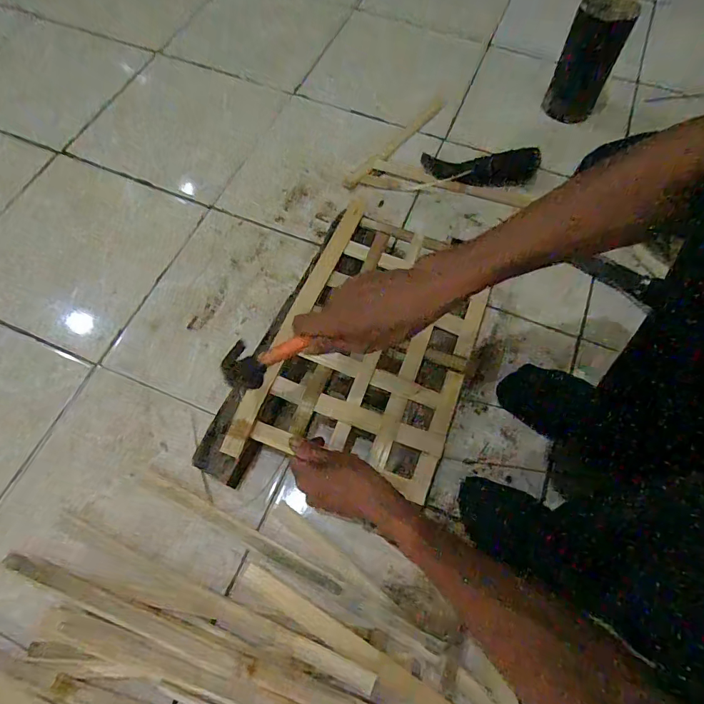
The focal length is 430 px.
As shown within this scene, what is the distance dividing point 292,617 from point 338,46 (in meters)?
0.97

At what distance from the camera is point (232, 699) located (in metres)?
0.42

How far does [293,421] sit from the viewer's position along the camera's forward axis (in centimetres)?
49.8

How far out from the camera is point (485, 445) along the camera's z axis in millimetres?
542

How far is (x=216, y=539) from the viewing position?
487 millimetres

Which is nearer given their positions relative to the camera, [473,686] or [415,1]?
[473,686]

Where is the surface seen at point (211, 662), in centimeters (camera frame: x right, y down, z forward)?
(-14.2, 31.5, 43.1)

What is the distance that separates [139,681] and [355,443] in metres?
0.32

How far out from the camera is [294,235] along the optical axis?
0.67m

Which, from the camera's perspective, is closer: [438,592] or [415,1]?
[438,592]

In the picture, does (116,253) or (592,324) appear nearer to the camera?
(592,324)

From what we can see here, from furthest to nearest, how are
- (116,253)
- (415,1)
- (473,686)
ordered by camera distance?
1. (415,1)
2. (116,253)
3. (473,686)

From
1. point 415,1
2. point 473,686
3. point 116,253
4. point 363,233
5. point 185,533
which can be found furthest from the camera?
point 415,1

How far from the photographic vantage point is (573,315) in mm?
602

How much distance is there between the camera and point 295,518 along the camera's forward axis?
0.50 m

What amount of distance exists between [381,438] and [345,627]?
0.660ft

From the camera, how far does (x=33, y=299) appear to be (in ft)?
2.02

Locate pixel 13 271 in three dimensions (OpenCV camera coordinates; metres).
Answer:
(-0.503, -0.120, 0.634)

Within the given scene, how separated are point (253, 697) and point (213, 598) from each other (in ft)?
0.33

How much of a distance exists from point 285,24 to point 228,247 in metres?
0.51

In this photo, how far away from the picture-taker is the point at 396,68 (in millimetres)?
882

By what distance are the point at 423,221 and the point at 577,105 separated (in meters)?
0.34

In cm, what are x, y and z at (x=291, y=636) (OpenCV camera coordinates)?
(-6.3, 29.6, 44.4)
